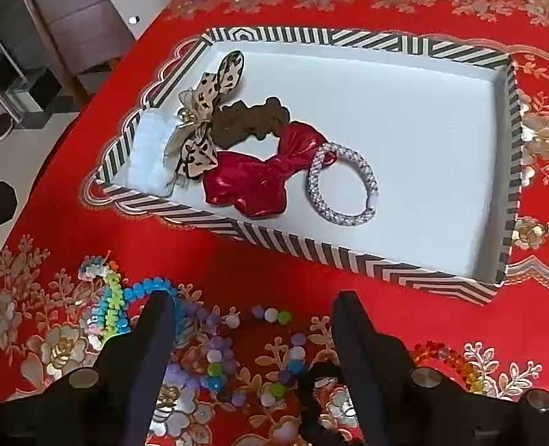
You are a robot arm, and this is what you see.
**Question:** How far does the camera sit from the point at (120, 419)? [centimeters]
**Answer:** 6.8 cm

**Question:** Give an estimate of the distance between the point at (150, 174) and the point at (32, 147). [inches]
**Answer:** 73.4 in

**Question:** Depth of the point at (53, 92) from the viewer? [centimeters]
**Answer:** 196.3 cm

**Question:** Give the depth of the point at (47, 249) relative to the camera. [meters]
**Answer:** 0.343 m

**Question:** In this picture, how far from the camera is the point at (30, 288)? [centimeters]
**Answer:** 32.3 cm

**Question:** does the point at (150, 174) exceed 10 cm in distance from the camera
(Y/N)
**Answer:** Y

